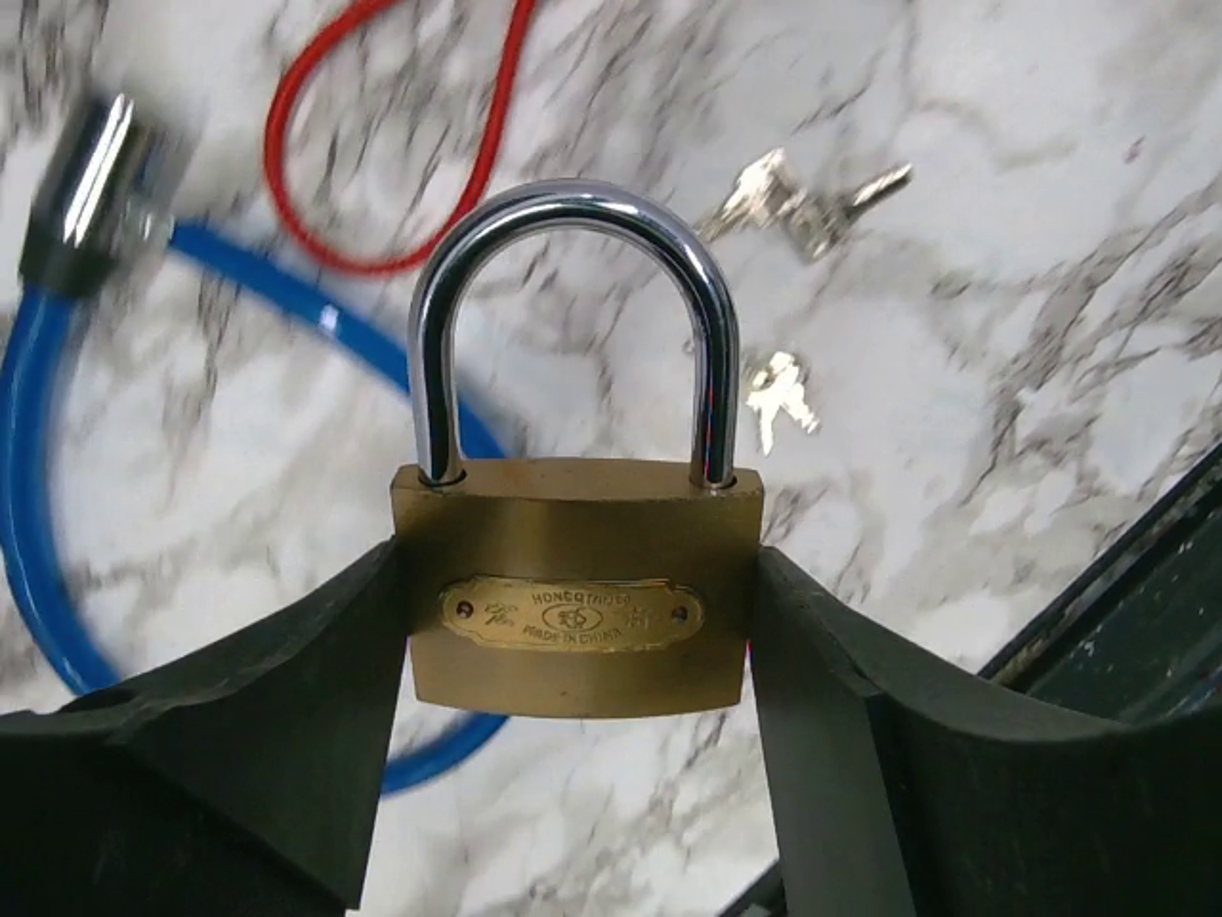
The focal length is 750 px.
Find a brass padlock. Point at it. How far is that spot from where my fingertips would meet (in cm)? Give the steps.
Where the fingertips would meet: pixel (584, 562), depth ≈ 14.9 cm
Brass padlock: pixel (583, 583), depth ≈ 13.1 cm
Ahead = object depth − fingertip depth = 13.1 − 14.9 = -1.8 cm
Right of the fingertips ≈ 0.1 cm
Down from the fingertips ≈ 0.1 cm
Total distance = √(ahead² + right² + down²) = √((-1.8)² + 0.1² + 0.1²) = 1.8 cm
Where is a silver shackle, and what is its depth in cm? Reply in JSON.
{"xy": [524, 211], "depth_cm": 11.7}
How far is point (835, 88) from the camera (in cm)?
22.6
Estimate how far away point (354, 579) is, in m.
0.119
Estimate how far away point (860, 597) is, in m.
0.286
